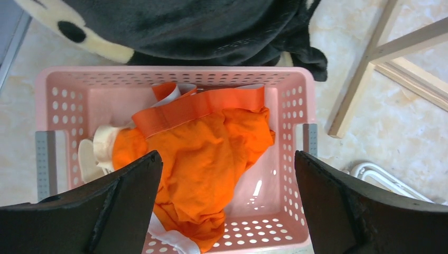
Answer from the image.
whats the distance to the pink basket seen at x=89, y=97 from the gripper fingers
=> approximately 25.0 cm
